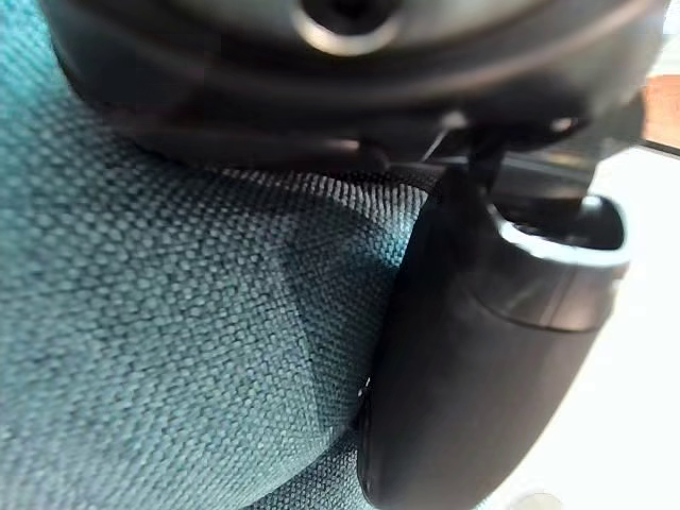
Query: What's the distance between the spot at (384,125) and the spot at (413,184) (mm)? Just the number.
Result: 22
Query: Straight-line distance, the spot at (318,96) to the spot at (360,215) (mm)? Just the number.
Result: 26
Query: the depth at the spot at (413,184) (mm)? Just the number.
Result: 69
Query: How long would a straight line from the spot at (310,137) to the spot at (298,273) be (mm)? Just the number.
Result: 25
